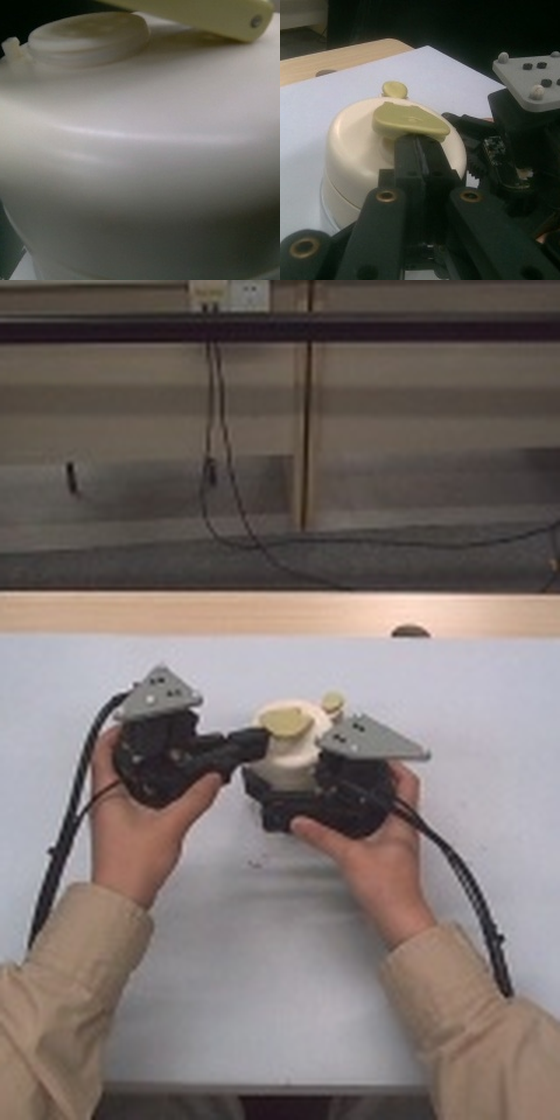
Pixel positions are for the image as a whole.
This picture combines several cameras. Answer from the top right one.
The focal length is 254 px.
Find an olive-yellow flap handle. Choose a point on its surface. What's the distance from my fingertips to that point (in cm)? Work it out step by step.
Where the fingertips would meet: at (411, 157), depth ≈ 11.4 cm
Olive-yellow flap handle: at (410, 119), depth ≈ 10.6 cm
Ahead = object depth - fingertip depth = 10.6 - 11.4 = -0.8 cm
Right of the fingertips ≈ -0.1 cm
Down from the fingertips ≈ -1.6 cm
Total distance = √(ahead² + right² + down²) = √((-0.8)² + (-0.1)² + (-1.6)²) = 1.8 cm
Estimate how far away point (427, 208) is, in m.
0.080
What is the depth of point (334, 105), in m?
0.335
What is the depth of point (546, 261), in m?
0.048
